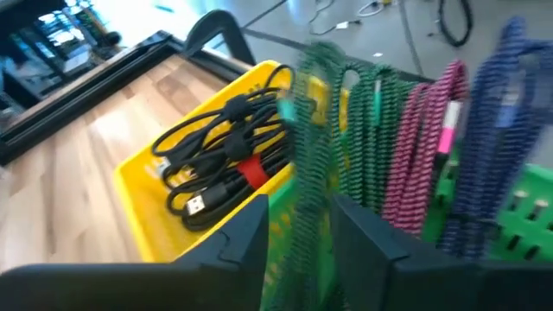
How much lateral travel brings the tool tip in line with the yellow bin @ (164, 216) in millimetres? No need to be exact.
left by 90

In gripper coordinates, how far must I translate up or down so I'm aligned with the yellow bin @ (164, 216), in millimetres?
down by 56

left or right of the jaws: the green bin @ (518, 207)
right

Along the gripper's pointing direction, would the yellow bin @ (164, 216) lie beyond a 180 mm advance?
nope

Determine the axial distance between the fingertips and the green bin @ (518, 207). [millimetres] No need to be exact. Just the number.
12

